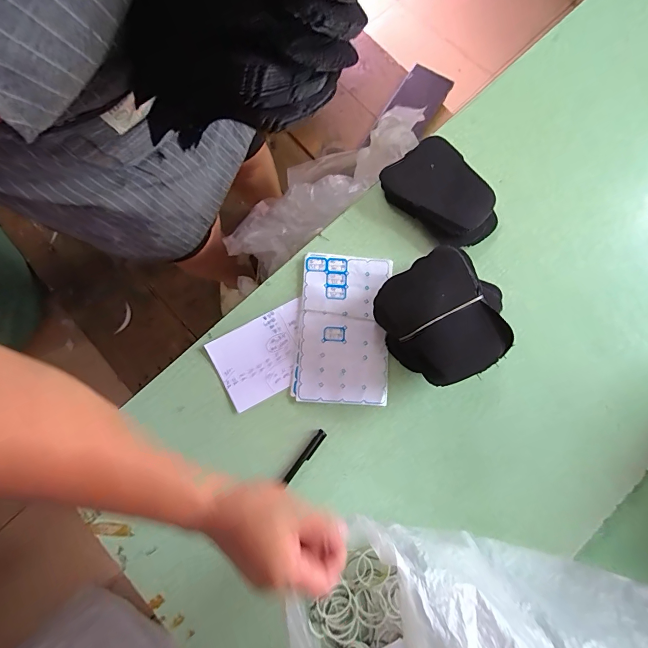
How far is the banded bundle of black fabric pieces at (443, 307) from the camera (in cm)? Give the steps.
Edges: (413, 262), (486, 370)
Actual span ≈ 16.3 cm
Span in the image = √((486 − 413)² + (370 − 262)²) = 130 px
Focal length ≈ 380 px
Distance = focal length × actual span ÷ span in the image = 380 × 16.3 ÷ 130 = 47.6 cm
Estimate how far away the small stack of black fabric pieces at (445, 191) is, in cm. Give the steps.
Edges: (405, 154), (483, 240)
Actual span ≈ 16.4 cm
Span in the image = √((483 − 405)² + (240 − 154)²) = 116 px
Distance = focal length × actual span ÷ span in the image = 380 × 16.4 ÷ 116 = 53.7 cm
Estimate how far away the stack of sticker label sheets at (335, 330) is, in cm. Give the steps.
Edges: (344, 255), (336, 403)
Actual span ≈ 20.1 cm
Span in the image = √((344 − 336)² + (403 − 255)²) = 148 px
Distance = focal length × actual span ÷ span in the image = 380 × 20.1 ÷ 148 = 51.6 cm
